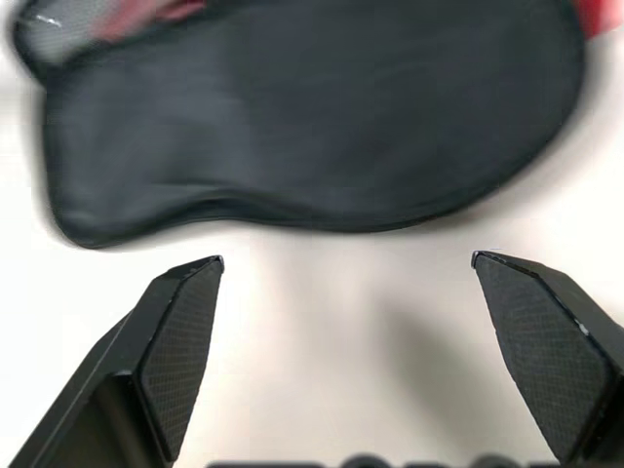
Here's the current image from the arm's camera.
<question>So which is further, the point at [314, 312] or the point at [136, 200]?</question>
<answer>point at [136, 200]</answer>
<question>What distance separates the point at [313, 277] from the camera, in centimeters? Number only.</question>
<answer>16.5</answer>
<question>For this image, determine the depth of the point at [365, 360]. Report lengths in centimeters. Number only.</question>
<answer>14.6</answer>
<question>How far is the point at [314, 210] from where the picture was taken, in centimeters? Number only.</question>
<answer>17.0</answer>
<question>What's the distance from my viewpoint to the point at [391, 220], in centimeters? Number only.</question>
<answer>16.4</answer>
